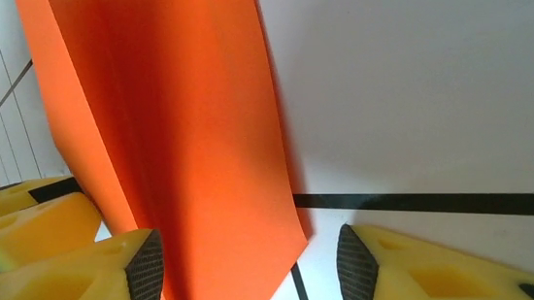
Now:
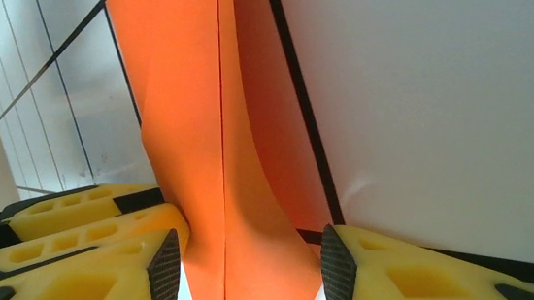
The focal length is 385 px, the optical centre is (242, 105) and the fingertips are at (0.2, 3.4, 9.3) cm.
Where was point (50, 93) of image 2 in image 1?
[31, 95]
